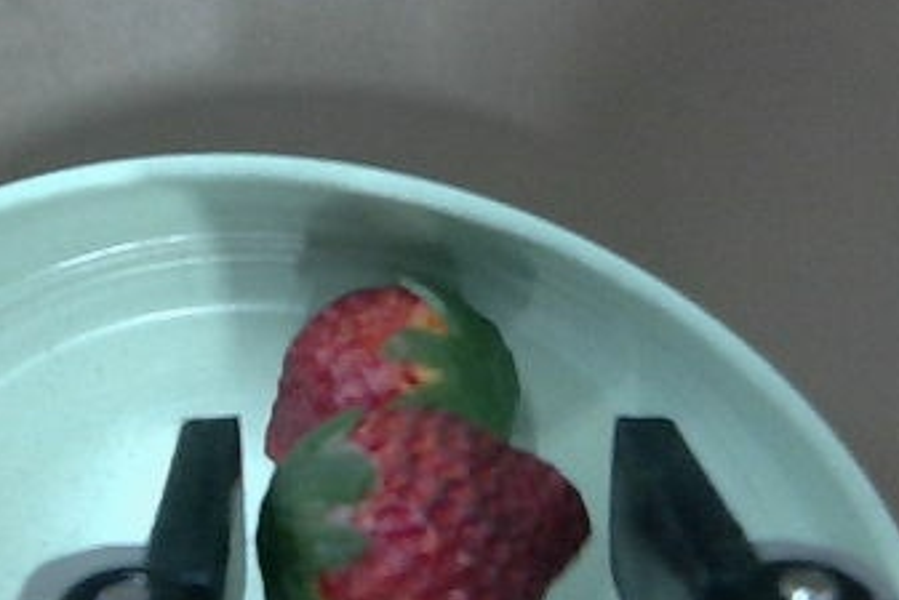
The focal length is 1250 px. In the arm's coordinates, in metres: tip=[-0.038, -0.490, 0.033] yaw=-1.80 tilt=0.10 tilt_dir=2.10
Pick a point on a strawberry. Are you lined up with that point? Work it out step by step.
Strawberry: pixel (412, 542)
Spot straight below the gripper: (431, 494)
Gap right in the picture ≈ -0.001 m
Gap up in the picture ≈ 0.005 m, ignoring height (the point only appears below the landing spot because of the viewpoint)
Picture right, in the arm's axes = (cos(yaw), sin(yaw)) = (cos(-1.80), sin(-1.80)) = (-0.227, -0.974)
Picture up, in the arm's axes = (-sin(yaw), cos(yaw)) = (0.974, -0.227)
Move = gap right × picture right + gap up × picture up = -0.001 × (-0.227, -0.974) + 0.005 × (0.974, -0.227) = (0.005, 0.000) m
New position = tip + move = (-0.038, -0.490) + (0.005, 0.000) = (-0.033, -0.490) m
Distance to move = √(0.005² + 0.000²) = 0.005 m
Lined up (within 0.02 m)? 0.005 < 0.02, so yes
